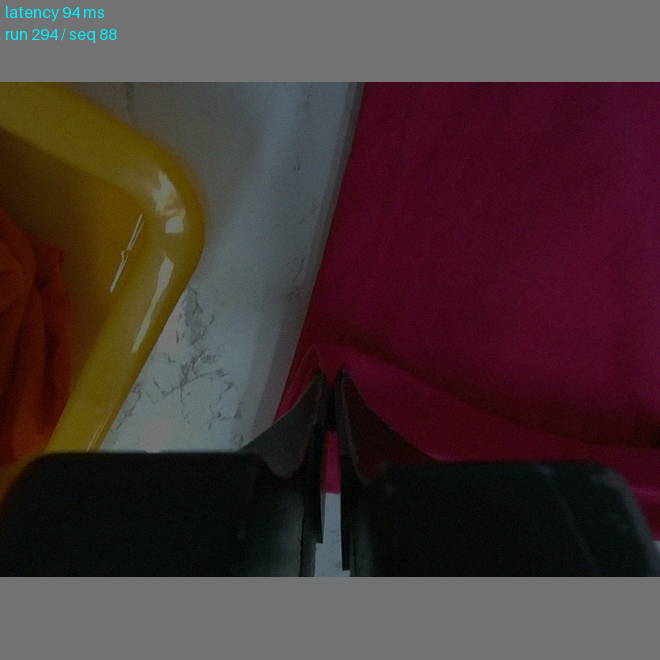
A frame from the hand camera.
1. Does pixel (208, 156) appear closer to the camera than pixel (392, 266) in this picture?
yes
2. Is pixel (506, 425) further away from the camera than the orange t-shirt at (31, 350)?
yes
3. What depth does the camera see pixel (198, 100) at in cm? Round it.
13 centimeters
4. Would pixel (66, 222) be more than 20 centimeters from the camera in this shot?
no
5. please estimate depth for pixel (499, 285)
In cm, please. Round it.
17 centimeters
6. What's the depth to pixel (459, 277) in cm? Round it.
17 centimeters
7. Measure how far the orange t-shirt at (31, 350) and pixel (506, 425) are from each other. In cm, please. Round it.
20 centimeters
